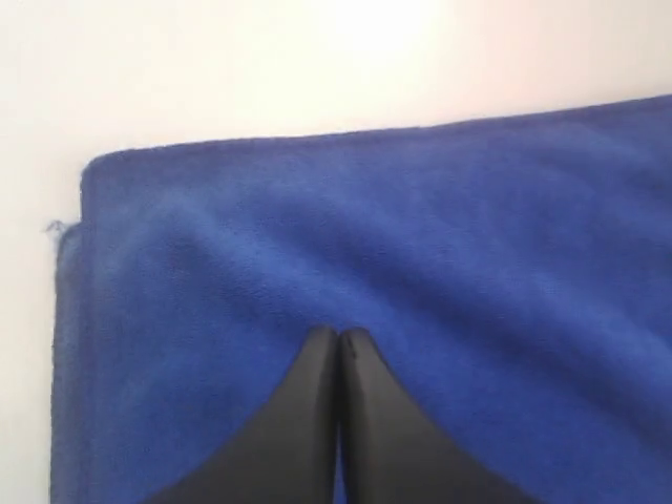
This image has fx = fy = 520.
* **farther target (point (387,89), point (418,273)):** point (387,89)
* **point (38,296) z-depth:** 9.2in
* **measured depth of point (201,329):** 8.4in
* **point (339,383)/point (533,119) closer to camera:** point (339,383)
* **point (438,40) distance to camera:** 9.9in
